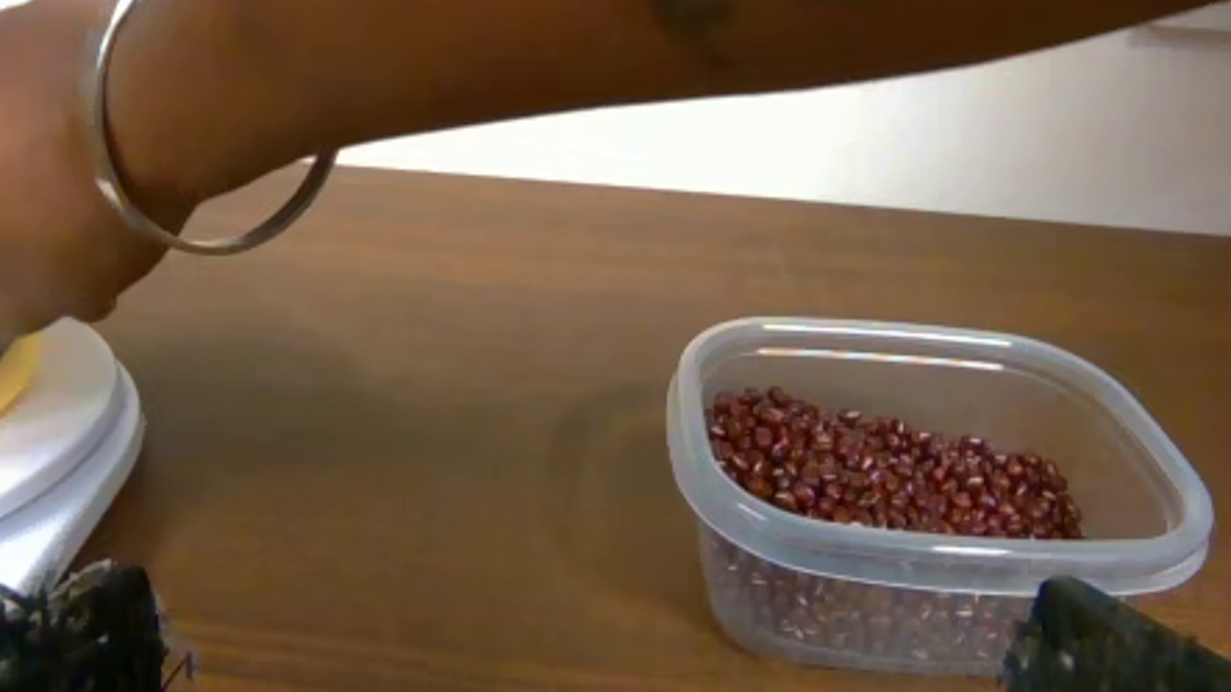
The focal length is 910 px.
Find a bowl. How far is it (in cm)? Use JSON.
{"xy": [887, 601], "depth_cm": 26.0}
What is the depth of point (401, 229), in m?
0.55
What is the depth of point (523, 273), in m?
0.52
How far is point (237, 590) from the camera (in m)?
0.31
